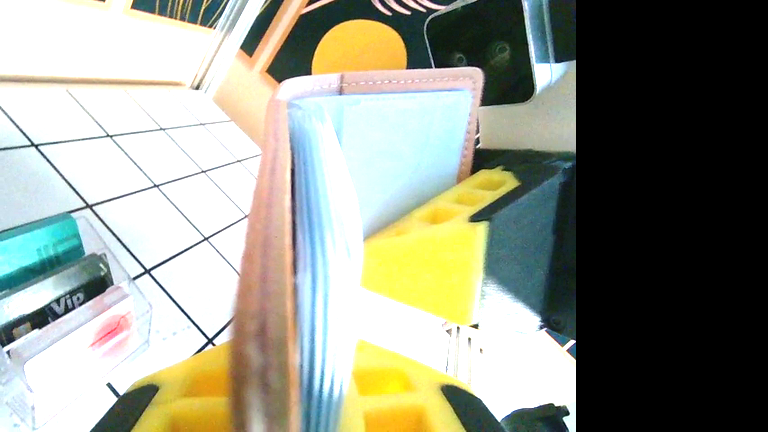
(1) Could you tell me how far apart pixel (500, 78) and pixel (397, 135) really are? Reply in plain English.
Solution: From pixel (500, 78) to pixel (397, 135) it is 0.062 metres.
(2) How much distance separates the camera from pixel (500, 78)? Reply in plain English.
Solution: Seen from the camera, pixel (500, 78) lies at a depth of 0.138 metres.
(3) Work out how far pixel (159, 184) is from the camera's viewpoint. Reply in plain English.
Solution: In camera coordinates, pixel (159, 184) has a depth of 0.482 metres.
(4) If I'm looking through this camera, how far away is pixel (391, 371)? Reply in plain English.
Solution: The distance between the lens and pixel (391, 371) is 0.071 metres.
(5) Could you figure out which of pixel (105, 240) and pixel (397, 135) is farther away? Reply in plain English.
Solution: Depth comparison of pixel (105, 240) and pixel (397, 135): the farther is pixel (105, 240).
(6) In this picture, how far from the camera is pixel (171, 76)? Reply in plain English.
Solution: Pixel (171, 76) lies at roughly 0.716 metres from the camera.
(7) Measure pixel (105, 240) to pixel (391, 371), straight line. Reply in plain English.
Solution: The direct distance between pixel (105, 240) and pixel (391, 371) works out to 0.373 metres.
